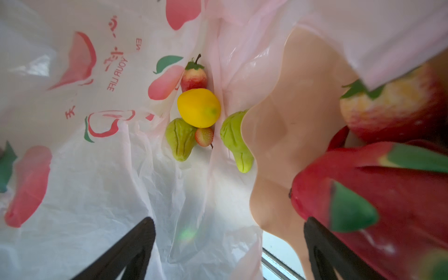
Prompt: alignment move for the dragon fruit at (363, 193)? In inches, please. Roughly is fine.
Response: right 3 inches, then up 1 inch

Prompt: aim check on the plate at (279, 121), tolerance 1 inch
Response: no

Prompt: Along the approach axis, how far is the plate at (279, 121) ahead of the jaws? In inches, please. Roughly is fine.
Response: 4 inches

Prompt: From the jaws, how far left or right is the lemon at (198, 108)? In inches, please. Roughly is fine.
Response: left 2 inches

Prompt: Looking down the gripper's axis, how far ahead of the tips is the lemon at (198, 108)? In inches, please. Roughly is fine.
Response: 7 inches

